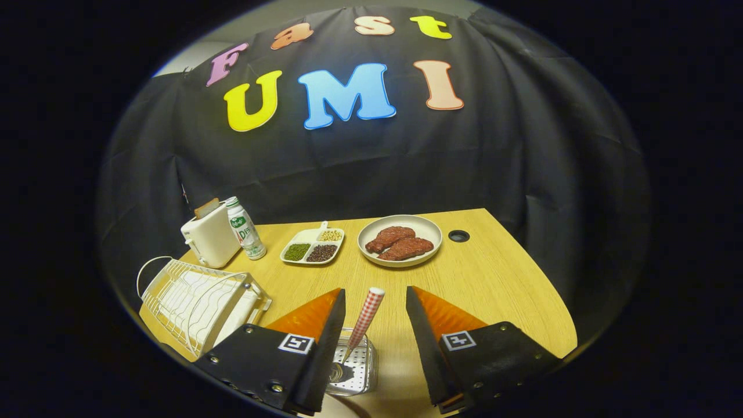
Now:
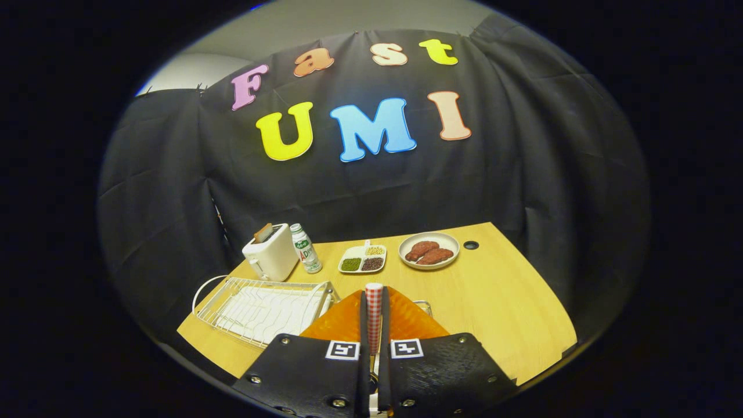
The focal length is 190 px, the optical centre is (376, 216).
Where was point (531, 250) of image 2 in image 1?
[531, 248]
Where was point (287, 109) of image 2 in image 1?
[256, 79]
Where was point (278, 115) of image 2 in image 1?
[246, 85]
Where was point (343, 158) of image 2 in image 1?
[308, 125]
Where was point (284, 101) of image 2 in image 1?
[255, 73]
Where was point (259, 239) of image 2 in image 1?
[199, 216]
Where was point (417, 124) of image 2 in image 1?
[398, 90]
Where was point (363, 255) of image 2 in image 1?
[314, 241]
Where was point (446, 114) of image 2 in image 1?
[434, 82]
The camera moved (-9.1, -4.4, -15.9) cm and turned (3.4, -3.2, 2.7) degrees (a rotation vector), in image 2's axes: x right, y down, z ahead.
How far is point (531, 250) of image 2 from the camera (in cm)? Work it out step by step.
Match in image 1: (531, 248)
Lens distortion: too large to triangulate
Depth ≈ 73.4 cm
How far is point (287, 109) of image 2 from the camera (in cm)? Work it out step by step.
Match in image 1: (256, 79)
Lens distortion: too large to triangulate
Depth ≈ 67.3 cm
